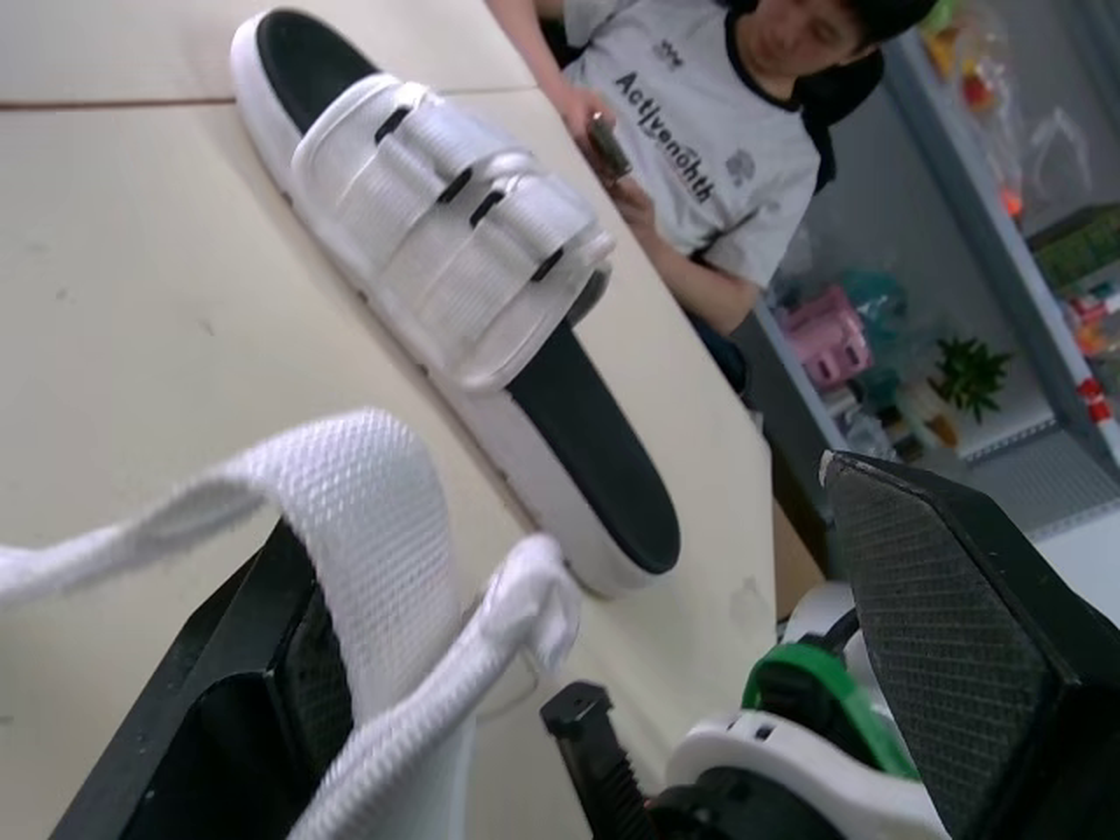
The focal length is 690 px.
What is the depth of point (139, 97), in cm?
20.7
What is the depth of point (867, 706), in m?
0.162
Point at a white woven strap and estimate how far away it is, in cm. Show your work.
Location: (473, 249)
Edge pixels: (318, 119), (555, 327)
Apparent size = √((555 − 318)² + (327 − 119)²) = 315 px
Actual size ≈ 10.4 cm
Distance from the camera = focal length × actual size ÷ apparent size = 690 × 10.4 ÷ 315 = 22.8 cm
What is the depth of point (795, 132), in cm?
108.1
